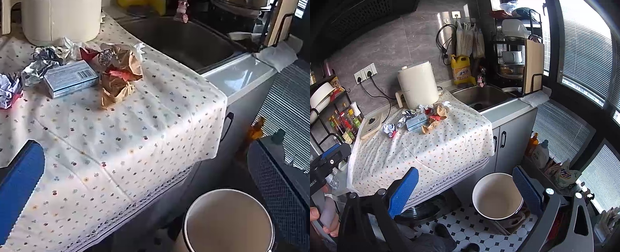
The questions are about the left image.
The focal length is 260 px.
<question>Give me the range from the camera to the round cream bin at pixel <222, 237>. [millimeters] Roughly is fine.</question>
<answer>About 752mm</answer>
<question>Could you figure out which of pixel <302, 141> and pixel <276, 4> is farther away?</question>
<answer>Pixel <302, 141></answer>
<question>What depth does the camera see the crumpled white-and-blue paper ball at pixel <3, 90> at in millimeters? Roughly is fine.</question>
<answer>About 389mm</answer>
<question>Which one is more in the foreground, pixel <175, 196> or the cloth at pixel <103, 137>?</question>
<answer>The cloth at pixel <103, 137></answer>
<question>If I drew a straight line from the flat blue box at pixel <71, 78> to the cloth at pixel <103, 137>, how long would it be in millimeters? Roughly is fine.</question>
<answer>About 145mm</answer>
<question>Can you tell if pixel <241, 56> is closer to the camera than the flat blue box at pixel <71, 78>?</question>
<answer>No</answer>
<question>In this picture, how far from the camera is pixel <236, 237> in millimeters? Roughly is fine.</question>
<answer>About 712mm</answer>
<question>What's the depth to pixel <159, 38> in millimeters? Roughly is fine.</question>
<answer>About 897mm</answer>
